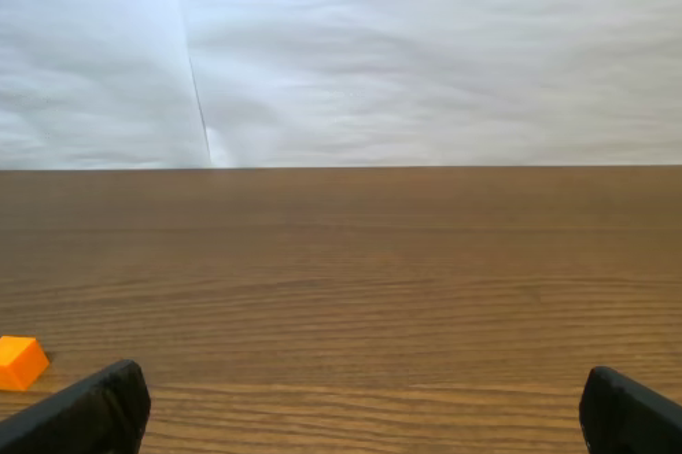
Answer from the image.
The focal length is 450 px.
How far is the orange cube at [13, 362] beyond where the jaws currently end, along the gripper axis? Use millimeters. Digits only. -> 156
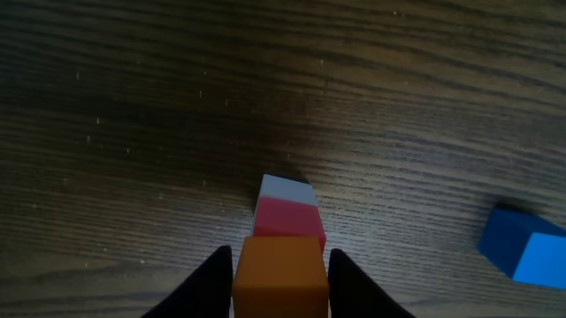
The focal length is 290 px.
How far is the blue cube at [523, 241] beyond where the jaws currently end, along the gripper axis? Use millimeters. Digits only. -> 37
